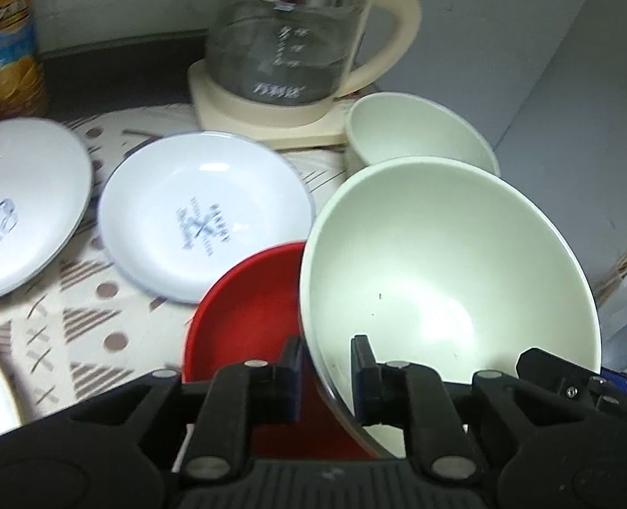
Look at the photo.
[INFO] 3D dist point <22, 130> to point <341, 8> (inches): 12.3
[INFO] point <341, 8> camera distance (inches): 12.5
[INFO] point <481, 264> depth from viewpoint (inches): 8.4
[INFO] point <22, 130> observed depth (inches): 12.4
